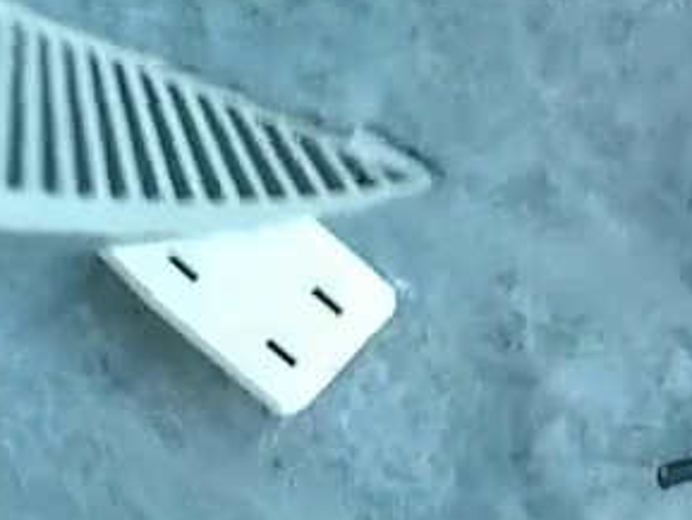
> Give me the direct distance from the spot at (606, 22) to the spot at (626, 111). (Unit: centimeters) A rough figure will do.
2
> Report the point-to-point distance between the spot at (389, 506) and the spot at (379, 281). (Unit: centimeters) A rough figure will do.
5
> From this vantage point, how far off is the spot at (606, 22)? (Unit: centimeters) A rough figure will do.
22
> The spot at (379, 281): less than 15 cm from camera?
No
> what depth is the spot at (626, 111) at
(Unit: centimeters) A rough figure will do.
22
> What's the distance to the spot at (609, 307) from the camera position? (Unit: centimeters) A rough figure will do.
22
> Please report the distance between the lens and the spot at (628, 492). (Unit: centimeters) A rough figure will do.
21
